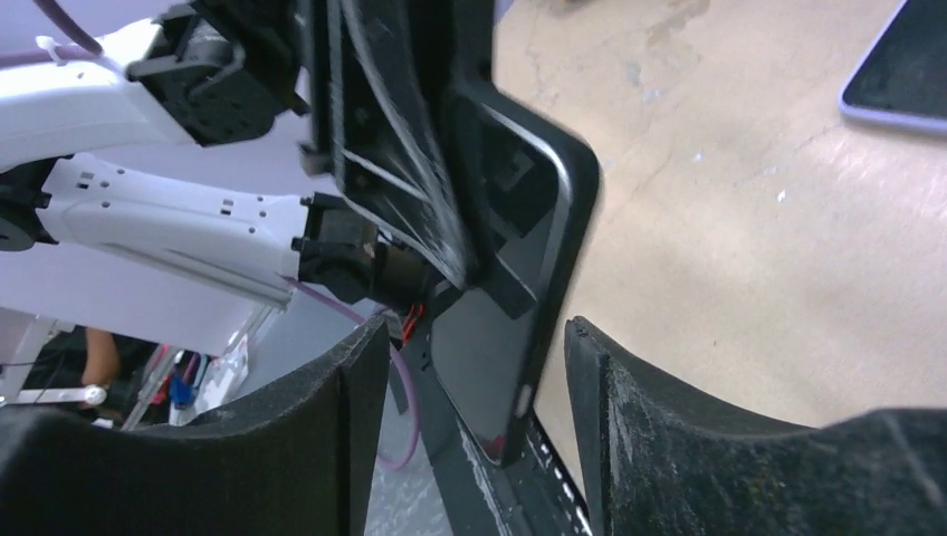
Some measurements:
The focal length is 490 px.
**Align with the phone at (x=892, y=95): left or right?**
For the phone at (x=892, y=95), it's right.

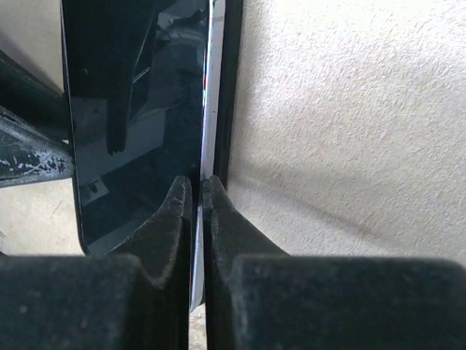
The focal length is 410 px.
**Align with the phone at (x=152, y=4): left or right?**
For the phone at (x=152, y=4), it's left.

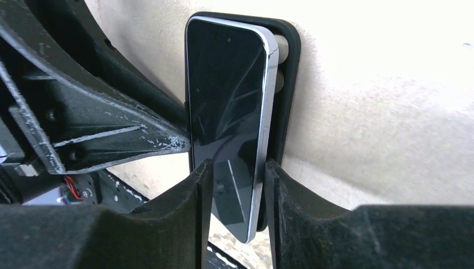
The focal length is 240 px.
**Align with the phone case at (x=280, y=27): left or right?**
For the phone case at (x=280, y=27), it's right.

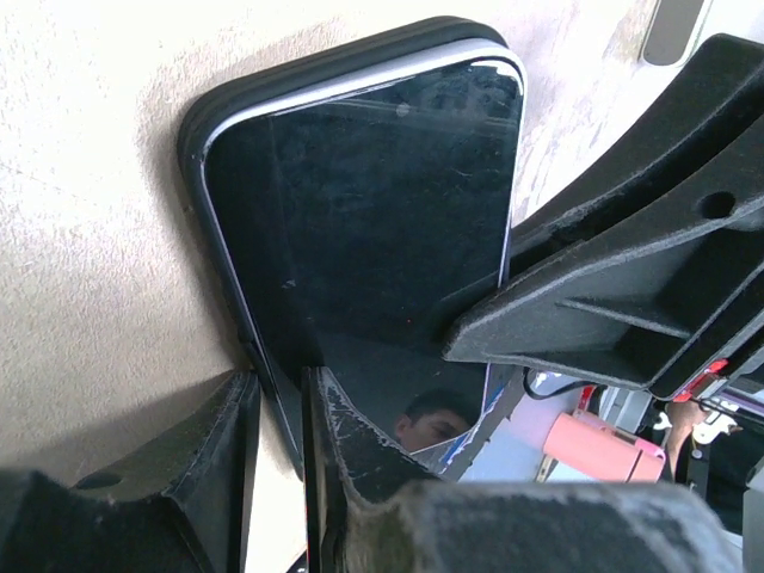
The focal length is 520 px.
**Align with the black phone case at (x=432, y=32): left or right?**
For the black phone case at (x=432, y=32), it's right.

